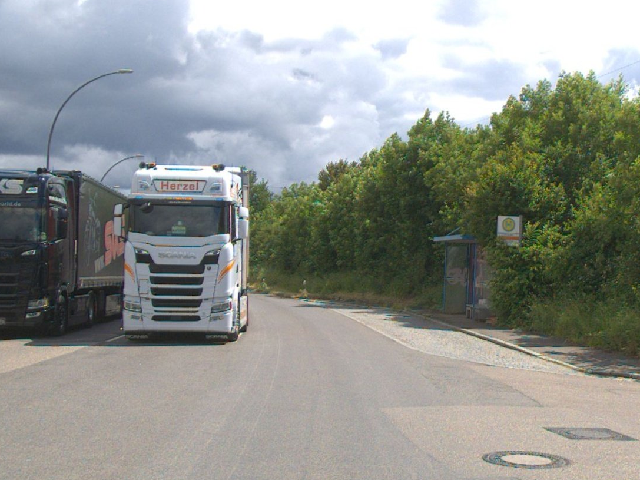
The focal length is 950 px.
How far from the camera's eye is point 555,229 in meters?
30.1

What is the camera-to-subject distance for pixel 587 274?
2708 centimetres

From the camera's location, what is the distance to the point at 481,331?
2783cm

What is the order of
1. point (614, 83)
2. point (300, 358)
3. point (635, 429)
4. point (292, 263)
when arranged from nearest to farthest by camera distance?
point (635, 429), point (300, 358), point (614, 83), point (292, 263)

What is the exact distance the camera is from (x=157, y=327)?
2161 centimetres

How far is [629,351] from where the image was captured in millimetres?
20860

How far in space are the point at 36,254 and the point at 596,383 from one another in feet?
44.2

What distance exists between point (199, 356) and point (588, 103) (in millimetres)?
20097

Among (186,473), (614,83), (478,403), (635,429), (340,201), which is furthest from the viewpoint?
(340,201)

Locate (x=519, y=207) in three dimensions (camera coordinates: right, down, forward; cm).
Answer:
(643, -101, 3042)

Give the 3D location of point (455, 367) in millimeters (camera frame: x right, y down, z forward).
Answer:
(2479, 2224, 17266)

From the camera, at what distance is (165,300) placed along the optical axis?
2166 cm

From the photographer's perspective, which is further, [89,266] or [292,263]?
[292,263]

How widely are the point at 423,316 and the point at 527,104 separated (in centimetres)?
857

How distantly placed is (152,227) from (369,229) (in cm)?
3281

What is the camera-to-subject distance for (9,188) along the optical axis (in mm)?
22914

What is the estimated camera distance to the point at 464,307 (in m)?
37.0

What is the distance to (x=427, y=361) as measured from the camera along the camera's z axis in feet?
59.1

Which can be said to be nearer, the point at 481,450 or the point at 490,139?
the point at 481,450

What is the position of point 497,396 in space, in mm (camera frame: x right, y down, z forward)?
(2439, 2052, 12876)

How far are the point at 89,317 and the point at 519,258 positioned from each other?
13040 mm

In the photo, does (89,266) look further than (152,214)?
Yes

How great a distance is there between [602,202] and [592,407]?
15488 millimetres
